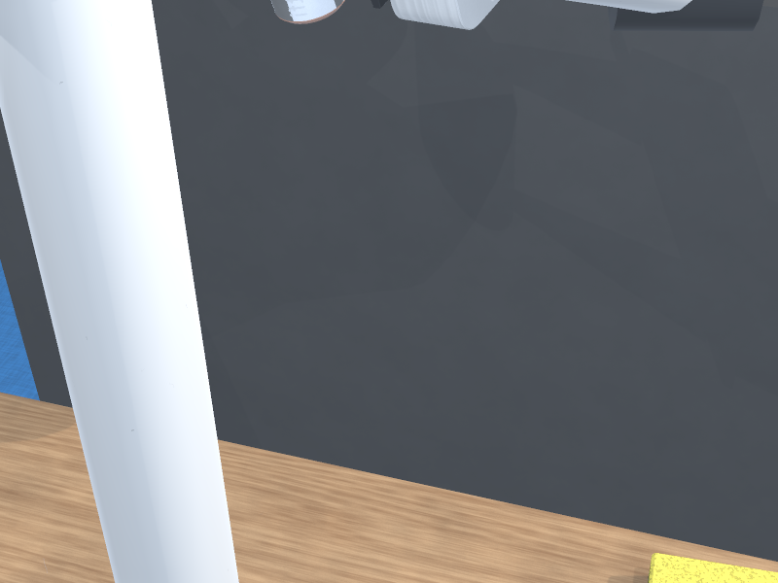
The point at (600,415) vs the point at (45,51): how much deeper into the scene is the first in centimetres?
About 78.1 centimetres
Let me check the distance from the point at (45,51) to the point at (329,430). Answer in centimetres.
About 93.8 centimetres
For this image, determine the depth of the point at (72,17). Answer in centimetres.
About 36.8 centimetres
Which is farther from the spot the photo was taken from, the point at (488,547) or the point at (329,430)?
The point at (329,430)
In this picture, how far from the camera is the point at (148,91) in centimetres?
About 39.9 centimetres
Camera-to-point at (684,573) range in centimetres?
About 76.0 centimetres
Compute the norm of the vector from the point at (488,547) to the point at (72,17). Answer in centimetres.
About 53.2 centimetres
